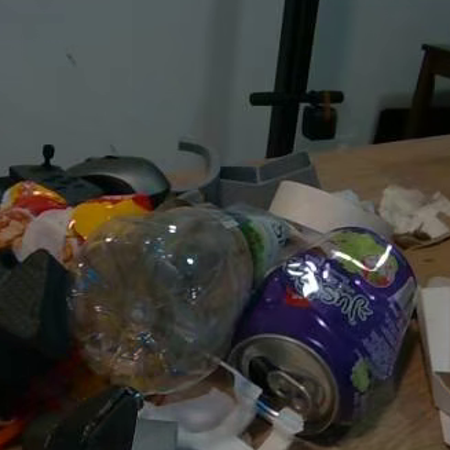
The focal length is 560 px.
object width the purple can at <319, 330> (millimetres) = 70
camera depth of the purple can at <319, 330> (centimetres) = 22.7
